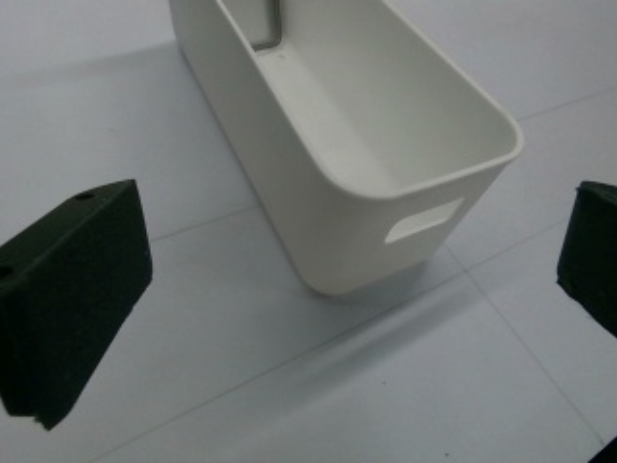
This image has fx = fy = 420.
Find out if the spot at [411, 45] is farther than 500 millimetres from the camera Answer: No.
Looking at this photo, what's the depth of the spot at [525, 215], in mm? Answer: 280 millimetres.
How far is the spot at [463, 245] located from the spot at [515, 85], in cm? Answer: 20.1 centimetres.
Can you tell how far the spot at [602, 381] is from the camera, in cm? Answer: 21.7 centimetres.
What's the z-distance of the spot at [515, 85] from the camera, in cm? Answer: 37.0 centimetres.
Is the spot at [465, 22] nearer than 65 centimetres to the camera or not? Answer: Yes.
